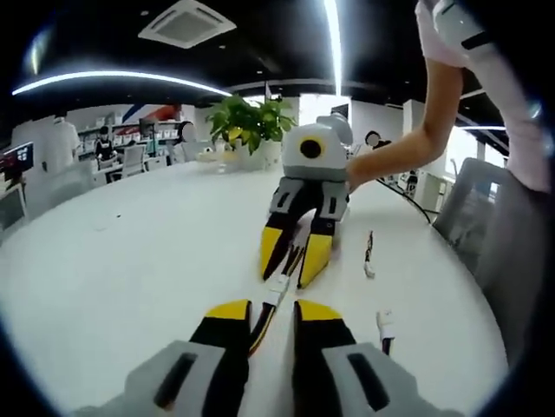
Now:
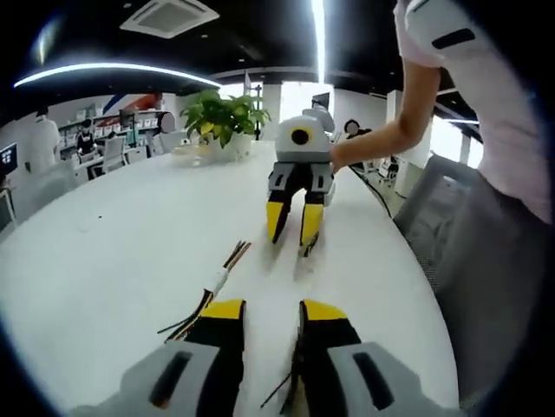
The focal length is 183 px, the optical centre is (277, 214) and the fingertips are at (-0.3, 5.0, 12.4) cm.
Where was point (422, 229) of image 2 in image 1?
[459, 232]
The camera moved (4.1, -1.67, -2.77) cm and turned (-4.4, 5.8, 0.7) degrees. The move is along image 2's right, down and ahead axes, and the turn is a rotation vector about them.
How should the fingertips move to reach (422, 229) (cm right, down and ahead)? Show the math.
Same point in image 1: (459, 232)
Lens distortion: too large to triangulate
Estimated depth ~ 22.9 cm
Right of the camera ~ 23.8 cm
Down from the camera ~ 2.4 cm
Offset = (right, down, depth) - fingertips = (23.8, 2.4, 22.9) - (-0.3, 5.0, 12.4) = (24.1, -2.6, 10.5) cm
Between the fingers? no
